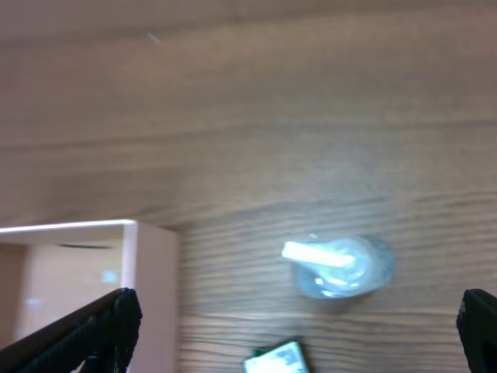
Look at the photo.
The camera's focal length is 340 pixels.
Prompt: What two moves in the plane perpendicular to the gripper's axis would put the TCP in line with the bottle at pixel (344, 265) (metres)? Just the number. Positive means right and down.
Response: [+0.029, +0.056]

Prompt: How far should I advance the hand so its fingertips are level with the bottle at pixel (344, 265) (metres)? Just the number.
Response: 0.090

